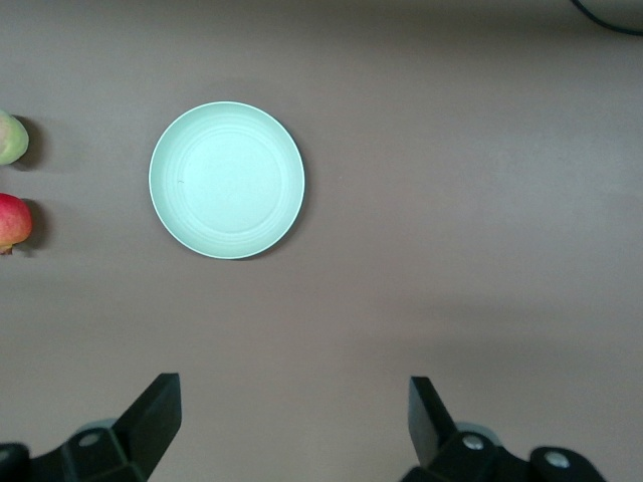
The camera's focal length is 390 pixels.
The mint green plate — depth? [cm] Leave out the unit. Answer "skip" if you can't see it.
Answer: 58.4
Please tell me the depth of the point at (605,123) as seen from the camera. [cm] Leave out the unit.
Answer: 57.7
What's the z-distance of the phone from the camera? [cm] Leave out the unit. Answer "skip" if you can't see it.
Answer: skip
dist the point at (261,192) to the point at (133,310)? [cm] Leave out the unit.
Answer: 27.7
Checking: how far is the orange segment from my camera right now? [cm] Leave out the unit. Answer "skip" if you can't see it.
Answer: skip
